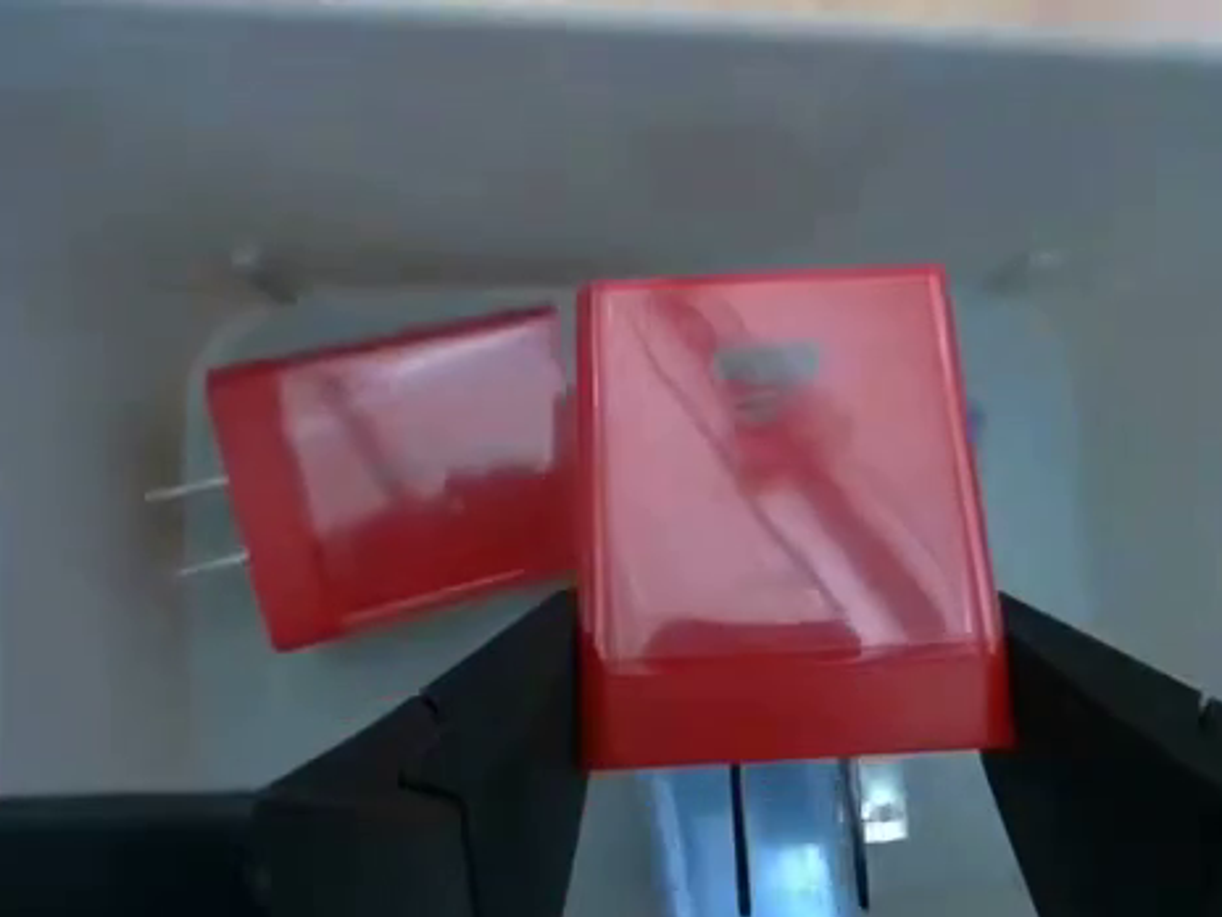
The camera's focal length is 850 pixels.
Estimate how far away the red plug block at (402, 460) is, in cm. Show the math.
Real span ≈ 4.7 cm
Edge pixels: (379, 342), (432, 608)
Span in pixels = sqrt((432 - 379)^2 + (608 - 342)^2) = 271 px
Depth = focal length * real span / span in pixels = 850 * 4.7 / 271 = 14.7 cm
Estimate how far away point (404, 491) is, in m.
0.147
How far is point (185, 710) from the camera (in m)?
0.156
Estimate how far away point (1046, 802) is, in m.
0.083
